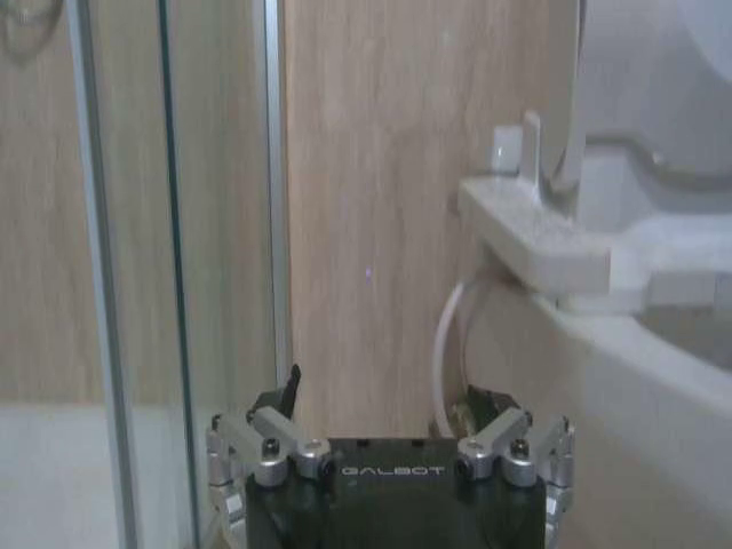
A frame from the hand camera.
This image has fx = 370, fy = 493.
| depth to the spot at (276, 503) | 11.0 centimetres |
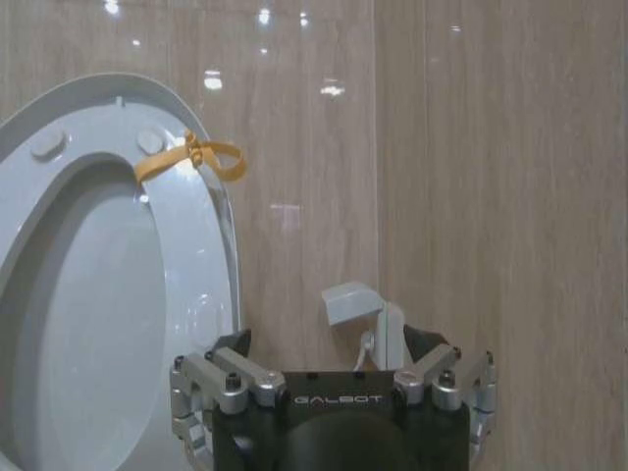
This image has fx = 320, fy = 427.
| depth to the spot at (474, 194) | 40.9 centimetres |
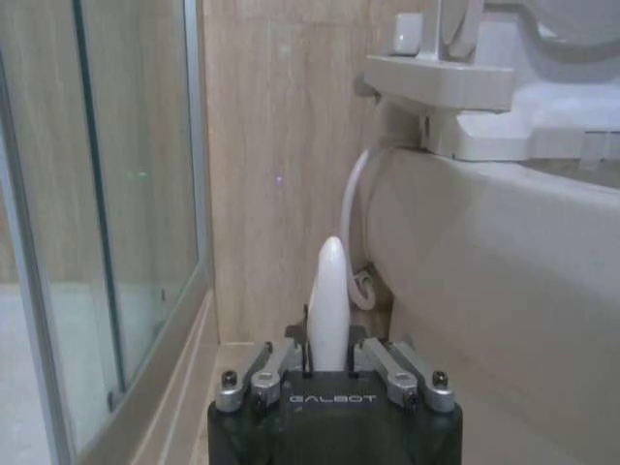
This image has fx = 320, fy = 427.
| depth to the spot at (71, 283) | 30.0 centimetres |
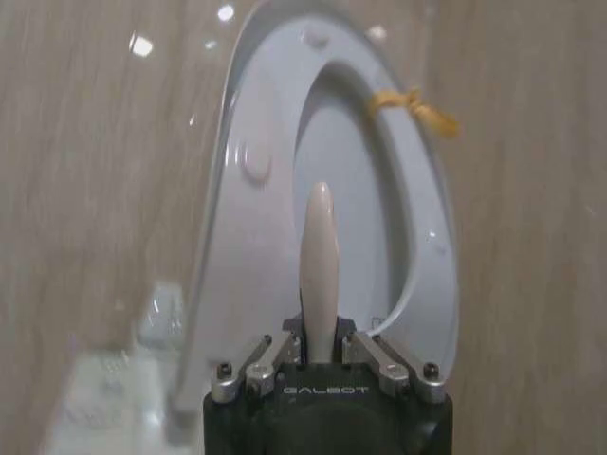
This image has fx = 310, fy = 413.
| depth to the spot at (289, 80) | 39.5 centimetres |
